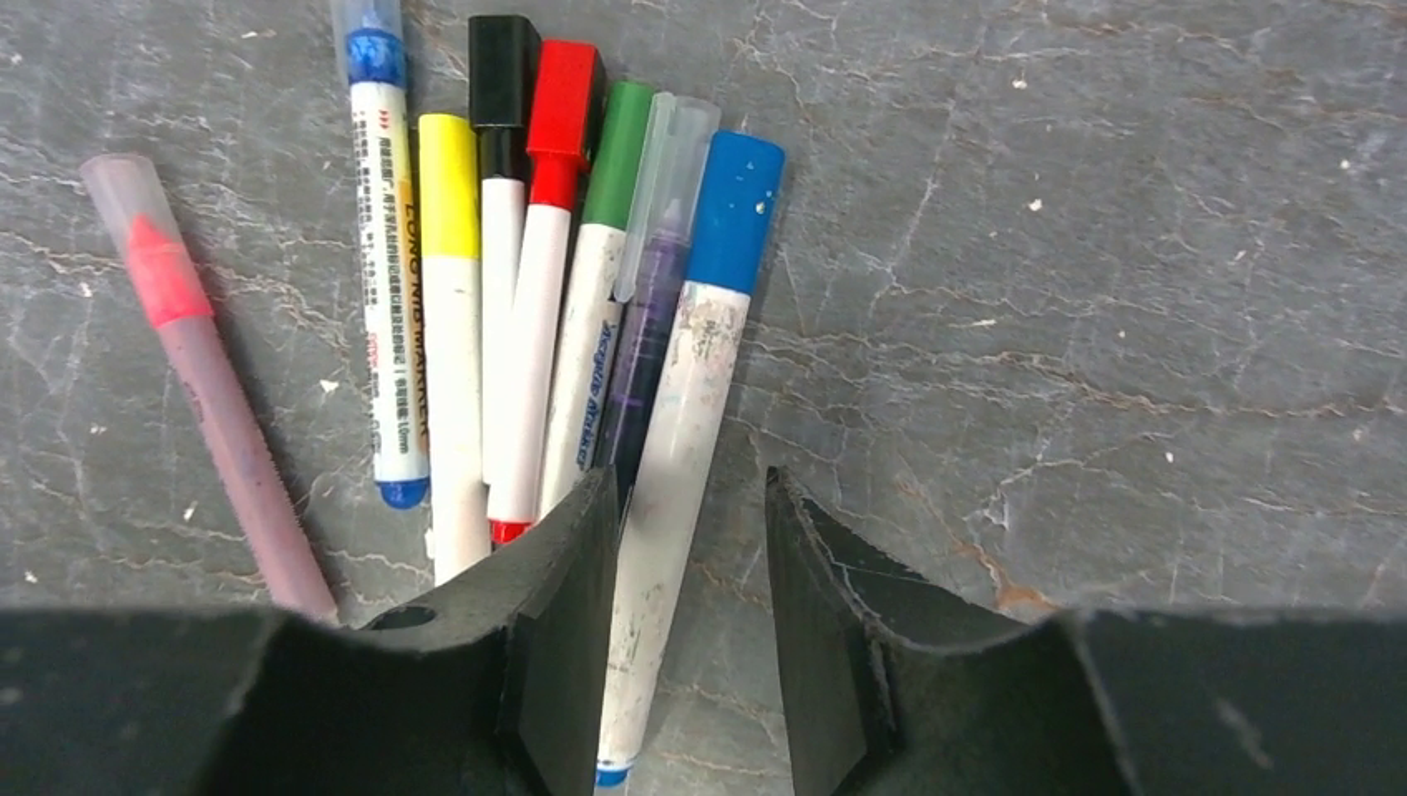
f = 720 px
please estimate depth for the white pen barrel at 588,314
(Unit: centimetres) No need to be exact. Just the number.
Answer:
15
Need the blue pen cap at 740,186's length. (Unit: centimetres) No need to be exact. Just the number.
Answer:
3
